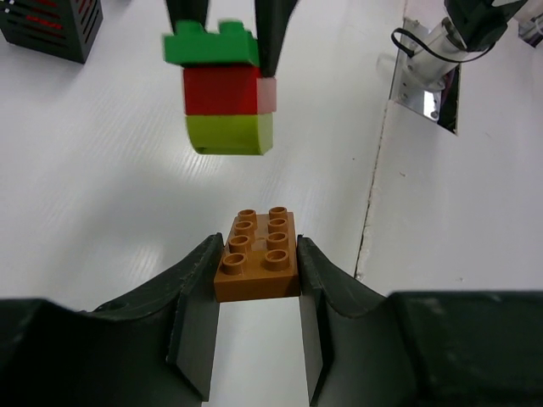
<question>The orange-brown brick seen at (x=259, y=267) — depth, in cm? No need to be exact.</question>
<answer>About 13 centimeters.</answer>
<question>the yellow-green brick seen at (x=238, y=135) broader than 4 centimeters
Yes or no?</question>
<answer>No.</answer>
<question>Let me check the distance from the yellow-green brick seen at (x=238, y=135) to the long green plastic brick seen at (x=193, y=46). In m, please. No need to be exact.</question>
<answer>It's about 0.04 meters.</answer>
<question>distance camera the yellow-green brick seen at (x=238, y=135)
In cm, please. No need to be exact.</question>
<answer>That's 14 centimeters.</answer>
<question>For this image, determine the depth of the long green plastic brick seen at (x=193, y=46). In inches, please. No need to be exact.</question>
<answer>The depth is 5 inches.</answer>
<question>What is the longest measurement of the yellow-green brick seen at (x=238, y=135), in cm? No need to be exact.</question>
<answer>Roughly 4 centimeters.</answer>
